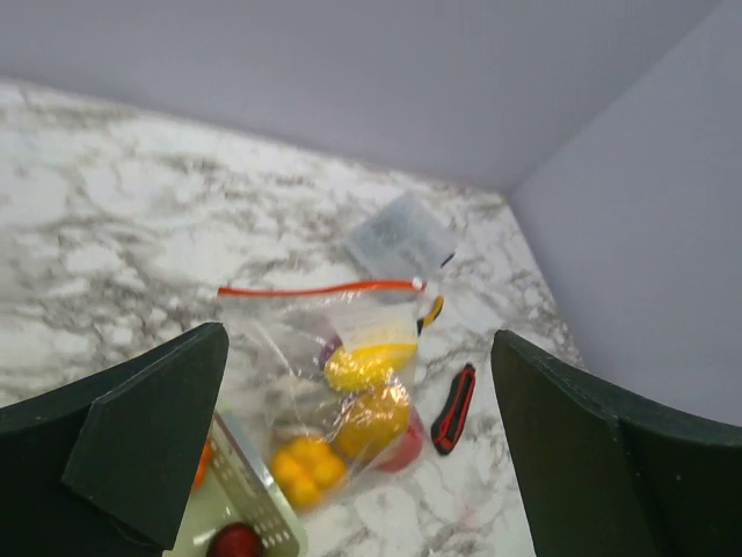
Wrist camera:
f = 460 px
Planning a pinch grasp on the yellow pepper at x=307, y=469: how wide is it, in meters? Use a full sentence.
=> The real-world width of the yellow pepper at x=307, y=469 is close to 0.056 m.
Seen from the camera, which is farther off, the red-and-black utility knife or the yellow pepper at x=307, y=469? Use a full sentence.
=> When the red-and-black utility knife and the yellow pepper at x=307, y=469 are compared by camera distance, the farther is the red-and-black utility knife.
